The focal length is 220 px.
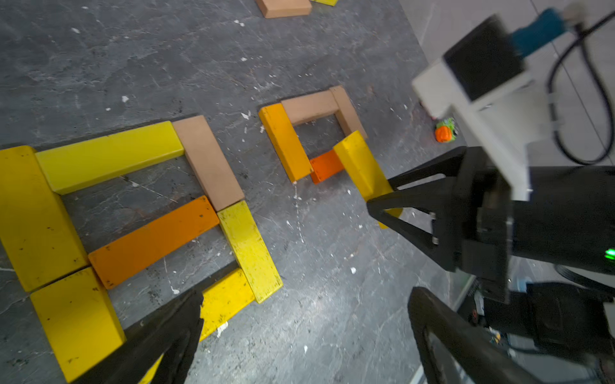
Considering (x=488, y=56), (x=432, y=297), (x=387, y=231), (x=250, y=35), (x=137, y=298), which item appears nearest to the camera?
(x=432, y=297)

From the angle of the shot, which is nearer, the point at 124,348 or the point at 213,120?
the point at 124,348

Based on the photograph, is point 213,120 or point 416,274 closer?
point 213,120

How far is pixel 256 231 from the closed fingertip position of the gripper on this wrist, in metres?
0.13

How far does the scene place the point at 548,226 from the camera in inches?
4.73

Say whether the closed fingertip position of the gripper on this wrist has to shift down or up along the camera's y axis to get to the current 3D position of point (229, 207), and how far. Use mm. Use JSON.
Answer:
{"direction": "up", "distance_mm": 29}

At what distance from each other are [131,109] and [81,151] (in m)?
0.06

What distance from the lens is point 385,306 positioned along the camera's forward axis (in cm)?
28.6

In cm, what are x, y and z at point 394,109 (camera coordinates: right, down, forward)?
(16.8, -13.2, 41.1)

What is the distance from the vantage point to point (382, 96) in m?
0.40

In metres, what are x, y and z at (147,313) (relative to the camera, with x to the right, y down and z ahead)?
(-0.126, 0.097, 0.171)

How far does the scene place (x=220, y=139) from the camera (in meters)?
0.23

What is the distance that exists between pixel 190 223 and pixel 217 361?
0.11 metres

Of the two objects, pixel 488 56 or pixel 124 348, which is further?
pixel 488 56

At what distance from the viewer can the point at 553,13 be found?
0.10m

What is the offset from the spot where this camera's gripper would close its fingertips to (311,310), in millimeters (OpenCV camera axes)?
(5, 80, 140)

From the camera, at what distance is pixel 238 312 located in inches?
7.92

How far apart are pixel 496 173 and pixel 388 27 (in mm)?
477

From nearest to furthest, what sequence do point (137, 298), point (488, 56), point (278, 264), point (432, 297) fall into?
point (432, 297) < point (488, 56) < point (137, 298) < point (278, 264)

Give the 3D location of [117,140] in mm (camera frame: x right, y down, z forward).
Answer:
(-155, -33, 177)

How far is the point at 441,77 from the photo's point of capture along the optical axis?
127mm

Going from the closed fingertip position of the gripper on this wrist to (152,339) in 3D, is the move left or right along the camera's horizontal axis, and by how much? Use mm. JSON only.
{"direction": "left", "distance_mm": 50}

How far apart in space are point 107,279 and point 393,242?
32.2cm

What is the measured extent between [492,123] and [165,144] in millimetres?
246

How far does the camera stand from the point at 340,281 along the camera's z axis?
26.2 centimetres

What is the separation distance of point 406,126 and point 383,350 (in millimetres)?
348

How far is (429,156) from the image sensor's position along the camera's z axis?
43.0 cm
